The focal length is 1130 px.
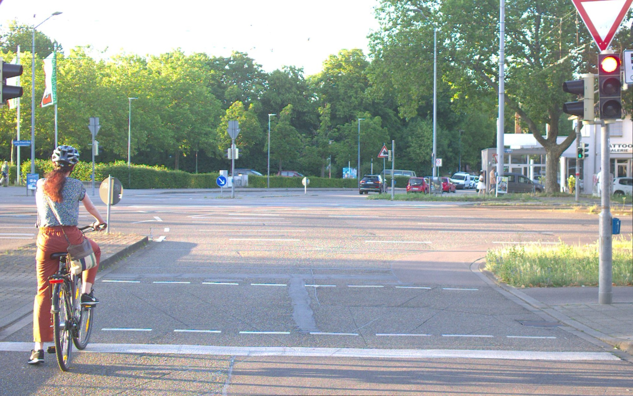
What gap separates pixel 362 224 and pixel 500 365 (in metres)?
20.8

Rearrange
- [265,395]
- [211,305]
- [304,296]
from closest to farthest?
[265,395] < [211,305] < [304,296]

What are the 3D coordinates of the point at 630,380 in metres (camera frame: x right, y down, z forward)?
(2.54, 1.49, 9.08)

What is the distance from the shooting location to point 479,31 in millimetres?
63690

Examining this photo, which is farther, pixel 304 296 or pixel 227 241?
pixel 227 241

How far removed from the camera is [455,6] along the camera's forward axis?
64178 millimetres

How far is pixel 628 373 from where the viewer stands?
30.8 ft

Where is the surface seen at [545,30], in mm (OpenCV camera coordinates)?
(13837, -9730, 67707)

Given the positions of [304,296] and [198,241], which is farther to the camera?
[198,241]

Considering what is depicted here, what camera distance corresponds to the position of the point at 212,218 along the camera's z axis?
105 feet

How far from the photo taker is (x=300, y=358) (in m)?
9.85

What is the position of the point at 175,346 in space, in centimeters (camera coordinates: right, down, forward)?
(-128, 139, 1036)

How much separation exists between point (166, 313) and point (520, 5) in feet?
176

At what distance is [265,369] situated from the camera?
9.32m

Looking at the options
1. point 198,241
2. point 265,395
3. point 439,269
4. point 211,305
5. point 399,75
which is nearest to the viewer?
point 265,395

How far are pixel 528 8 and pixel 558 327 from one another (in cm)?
5278

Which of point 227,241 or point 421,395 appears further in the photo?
point 227,241

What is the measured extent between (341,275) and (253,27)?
2366 centimetres

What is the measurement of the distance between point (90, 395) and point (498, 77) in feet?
210

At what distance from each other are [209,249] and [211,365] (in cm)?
1309

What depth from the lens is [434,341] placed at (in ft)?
36.5

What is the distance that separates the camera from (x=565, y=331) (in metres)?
12.3

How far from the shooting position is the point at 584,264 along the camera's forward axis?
61.6 feet
